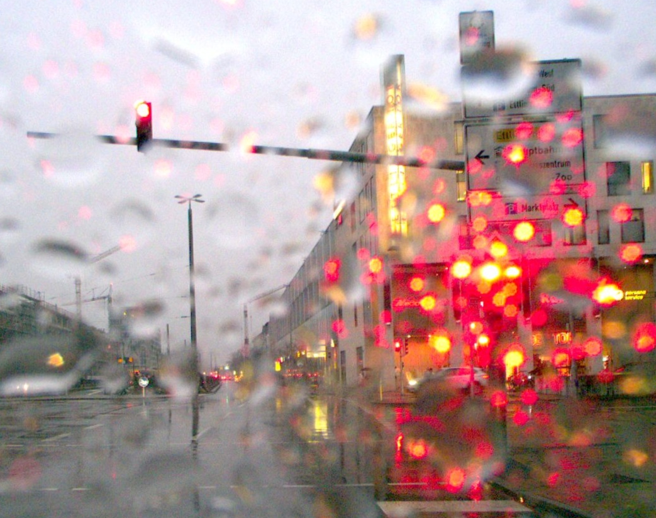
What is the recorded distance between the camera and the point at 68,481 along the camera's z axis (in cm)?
768

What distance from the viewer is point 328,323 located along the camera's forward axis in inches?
2245

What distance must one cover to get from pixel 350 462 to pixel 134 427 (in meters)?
23.9

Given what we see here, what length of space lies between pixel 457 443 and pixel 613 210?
4.81 m

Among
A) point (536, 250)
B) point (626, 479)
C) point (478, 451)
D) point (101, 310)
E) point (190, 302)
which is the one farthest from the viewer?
point (536, 250)

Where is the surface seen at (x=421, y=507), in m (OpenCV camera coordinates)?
(1.01, 2.69, 6.51)

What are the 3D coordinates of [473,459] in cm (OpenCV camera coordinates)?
(237, 327, 1002)

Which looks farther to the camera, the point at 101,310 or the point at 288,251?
the point at 288,251

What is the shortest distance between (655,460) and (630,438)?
2.74m

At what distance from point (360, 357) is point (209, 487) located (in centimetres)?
4978

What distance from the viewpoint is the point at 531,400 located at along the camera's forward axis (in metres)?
24.2

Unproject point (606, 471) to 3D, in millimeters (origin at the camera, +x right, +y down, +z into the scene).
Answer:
(3734, 2874, 8451)

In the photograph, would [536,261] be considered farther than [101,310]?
Yes

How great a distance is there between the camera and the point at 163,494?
6.99 m

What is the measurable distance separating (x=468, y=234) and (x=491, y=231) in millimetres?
377

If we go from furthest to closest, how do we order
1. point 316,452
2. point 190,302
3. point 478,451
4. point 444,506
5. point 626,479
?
1. point 316,452
2. point 190,302
3. point 478,451
4. point 626,479
5. point 444,506

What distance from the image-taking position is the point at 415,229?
458 inches

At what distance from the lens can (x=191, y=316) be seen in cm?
4492

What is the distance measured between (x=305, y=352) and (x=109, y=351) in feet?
74.5

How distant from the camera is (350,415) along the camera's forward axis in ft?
182

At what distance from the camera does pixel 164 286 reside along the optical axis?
128ft

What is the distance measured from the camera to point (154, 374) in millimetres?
37933

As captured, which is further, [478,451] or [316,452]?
[316,452]
